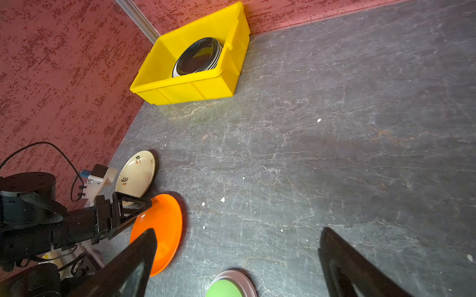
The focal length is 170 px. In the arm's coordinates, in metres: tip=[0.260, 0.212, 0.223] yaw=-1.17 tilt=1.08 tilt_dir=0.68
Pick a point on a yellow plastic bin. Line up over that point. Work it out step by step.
Yellow plastic bin: pixel (190, 87)
Going straight down, the gripper lands at: (296, 247)
Gap right in the picture ≈ -0.197 m
Gap up in the picture ≈ 0.354 m
Picture right, in the arm's axes = (cos(yaw), sin(yaw)) = (cos(-1.17), sin(-1.17)) = (0.390, -0.921)
Picture up, in the arm's axes = (-sin(yaw), cos(yaw)) = (0.921, 0.390)
Move = gap right × picture right + gap up × picture up = -0.197 × (0.390, -0.921) + 0.354 × (0.921, 0.390) = (0.249, 0.319) m
Target = tip + move = (0.260, 0.212) + (0.249, 0.319) = (0.509, 0.531) m
Length of the move = √(0.249² + 0.319²) = 0.405 m
Lined up to begin with (within 0.02 m)? 0.405 ≥ 0.02, so no
